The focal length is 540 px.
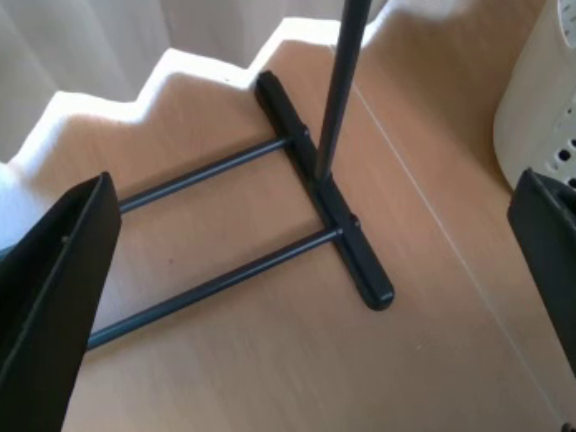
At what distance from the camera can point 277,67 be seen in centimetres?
90.7

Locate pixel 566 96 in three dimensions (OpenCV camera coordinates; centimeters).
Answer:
(31.0, -13.3, 60.5)

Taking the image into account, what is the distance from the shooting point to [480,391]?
723 millimetres

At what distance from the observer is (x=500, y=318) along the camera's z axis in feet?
2.50

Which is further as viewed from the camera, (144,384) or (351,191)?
(351,191)

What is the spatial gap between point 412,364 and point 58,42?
0.64 metres

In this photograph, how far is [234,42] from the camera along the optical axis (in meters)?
0.82

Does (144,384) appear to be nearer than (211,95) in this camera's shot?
Yes

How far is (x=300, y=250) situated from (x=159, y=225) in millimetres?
211

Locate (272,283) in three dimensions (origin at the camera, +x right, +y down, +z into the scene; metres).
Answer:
(-0.024, 0.097, 0.768)

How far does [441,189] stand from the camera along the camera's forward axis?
835mm

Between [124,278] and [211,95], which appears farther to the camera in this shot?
[211,95]

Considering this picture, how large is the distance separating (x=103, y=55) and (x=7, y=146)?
19.5cm

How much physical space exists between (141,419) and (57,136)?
1.479 ft

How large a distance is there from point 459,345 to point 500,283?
0.369 feet

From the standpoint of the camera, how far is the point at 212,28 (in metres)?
0.80

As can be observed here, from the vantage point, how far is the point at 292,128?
0.83 m

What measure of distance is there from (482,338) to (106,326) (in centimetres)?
51.5

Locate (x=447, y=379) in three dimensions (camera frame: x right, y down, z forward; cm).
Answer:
(21.3, 22.0, 72.6)

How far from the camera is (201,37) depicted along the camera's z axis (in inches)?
32.28

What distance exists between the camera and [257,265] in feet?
2.50
